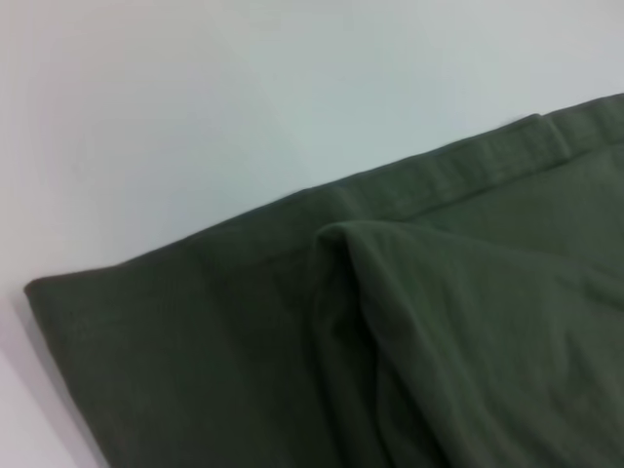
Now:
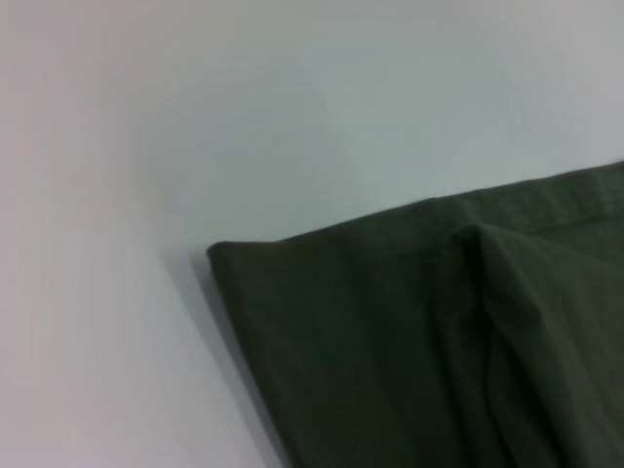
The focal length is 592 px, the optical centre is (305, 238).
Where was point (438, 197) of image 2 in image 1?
[312, 187]
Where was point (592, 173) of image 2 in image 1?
[478, 140]
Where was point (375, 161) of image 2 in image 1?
[239, 154]
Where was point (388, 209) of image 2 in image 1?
[255, 207]
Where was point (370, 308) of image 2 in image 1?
[233, 327]
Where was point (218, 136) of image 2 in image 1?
[42, 144]
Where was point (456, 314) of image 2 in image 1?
[330, 321]
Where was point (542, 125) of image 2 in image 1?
[425, 93]
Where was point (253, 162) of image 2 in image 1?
[87, 171]
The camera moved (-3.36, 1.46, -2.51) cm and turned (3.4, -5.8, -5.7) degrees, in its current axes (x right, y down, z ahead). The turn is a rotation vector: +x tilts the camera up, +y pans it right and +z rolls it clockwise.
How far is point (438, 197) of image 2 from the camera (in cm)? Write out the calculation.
In image 1: (312, 187)
Lens distortion: small
Without the rotation = (312, 187) rotated by (-3.4, 5.8, 5.7) degrees = (375, 226)
Shift in x = 375 - 438 = -63 px
Pixels from centre = 375 - 305 = 70 px
Depth = (focal length * move right - pixels from centre * move ahead) / shift = (592 * (-3.36) - 70 * (-2.51)) / (-63) = (-1989.12 - (-175.7)) / (-63) = -1813.42 / (-63) = 28.8 cm
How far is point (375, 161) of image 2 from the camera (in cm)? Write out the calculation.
In image 1: (239, 154)
Lens distortion: small
Without the rotation = (239, 154) rotated by (-3.4, 5.8, 5.7) degrees = (306, 187)
Shift in x = 306 - 375 = -69 px
Pixels from centre = 306 - 305 = 1 px
Depth = (focal length * move right - pixels from centre * move ahead) / shift = (592 * (-3.36) - 1 * (-2.51)) / (-69) = (-1989.12 - (-2.51)) / (-69) = -1986.61 / (-69) = 28.8 cm
